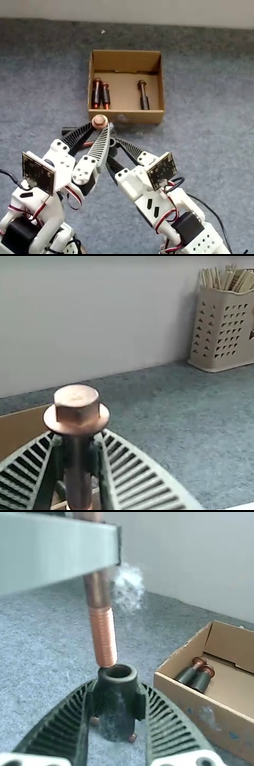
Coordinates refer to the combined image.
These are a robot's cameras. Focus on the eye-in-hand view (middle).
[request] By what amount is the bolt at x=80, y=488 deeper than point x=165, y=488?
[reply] 3.5 cm
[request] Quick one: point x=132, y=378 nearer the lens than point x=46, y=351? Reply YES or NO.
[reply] NO
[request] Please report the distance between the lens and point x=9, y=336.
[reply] 49.1 cm
